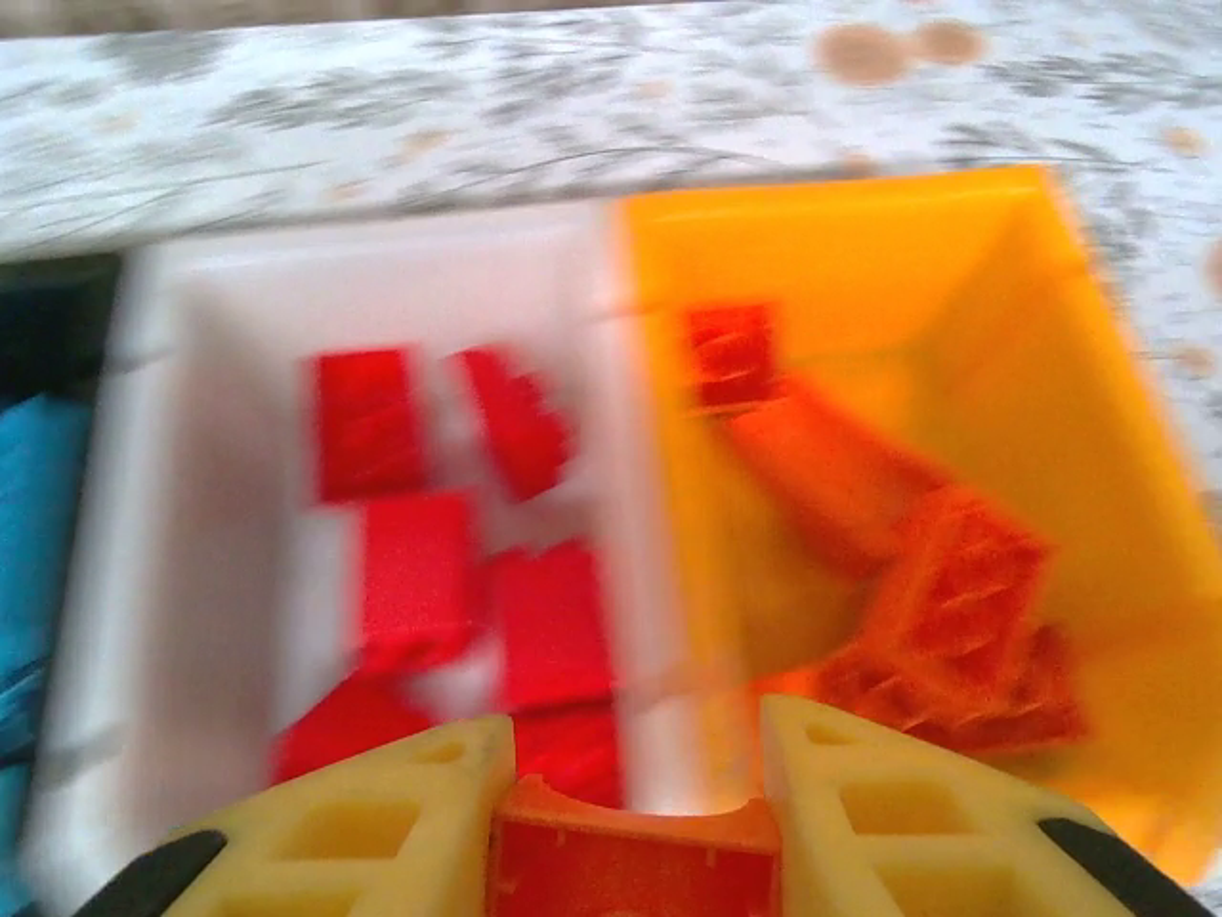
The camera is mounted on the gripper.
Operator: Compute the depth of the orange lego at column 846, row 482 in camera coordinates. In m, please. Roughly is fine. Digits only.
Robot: 0.21
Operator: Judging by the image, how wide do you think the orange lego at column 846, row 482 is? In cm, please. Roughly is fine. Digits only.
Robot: 3
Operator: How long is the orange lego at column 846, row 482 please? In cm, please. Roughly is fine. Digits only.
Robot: 6
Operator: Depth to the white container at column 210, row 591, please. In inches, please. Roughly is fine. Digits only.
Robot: 7
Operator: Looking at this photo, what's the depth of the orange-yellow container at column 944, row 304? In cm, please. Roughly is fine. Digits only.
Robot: 23
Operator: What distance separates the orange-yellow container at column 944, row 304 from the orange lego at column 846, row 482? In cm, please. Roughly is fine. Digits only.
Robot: 7
